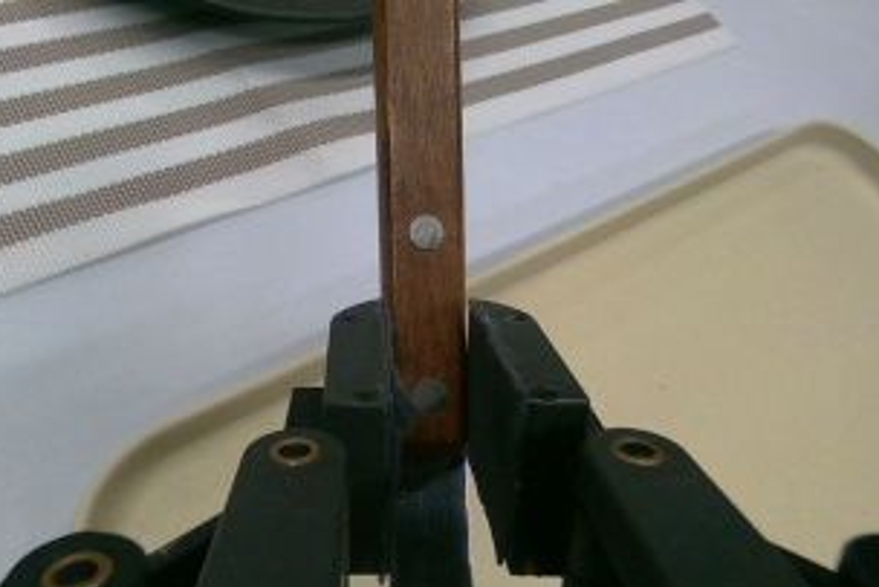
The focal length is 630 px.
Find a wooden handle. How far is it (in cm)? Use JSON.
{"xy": [417, 73], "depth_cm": 10.2}
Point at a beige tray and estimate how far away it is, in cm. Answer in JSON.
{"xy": [753, 310], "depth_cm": 24.6}
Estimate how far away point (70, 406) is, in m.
0.17
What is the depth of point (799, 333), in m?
0.25
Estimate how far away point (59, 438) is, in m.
0.17
